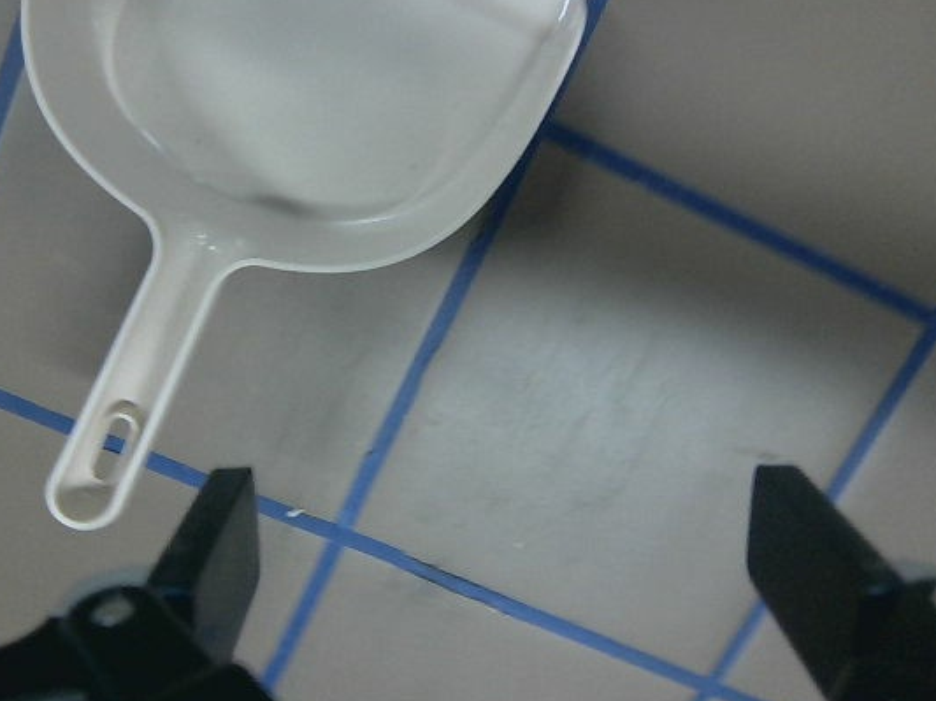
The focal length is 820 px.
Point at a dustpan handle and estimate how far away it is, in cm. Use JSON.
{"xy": [141, 373], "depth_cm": 32.7}
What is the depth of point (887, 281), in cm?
39.5
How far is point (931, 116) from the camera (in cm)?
37.8
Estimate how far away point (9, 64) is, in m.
0.363
